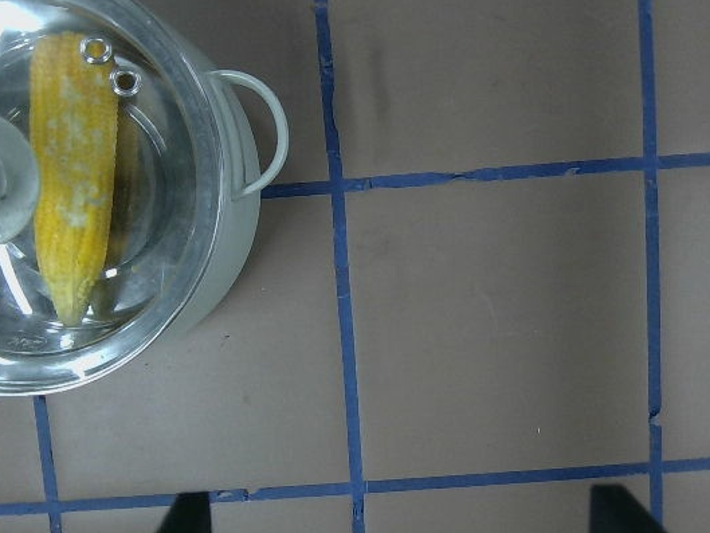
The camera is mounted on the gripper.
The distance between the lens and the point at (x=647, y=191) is 471 millimetres.
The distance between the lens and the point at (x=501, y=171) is 470 millimetres.
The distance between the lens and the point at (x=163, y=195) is 433 millimetres.
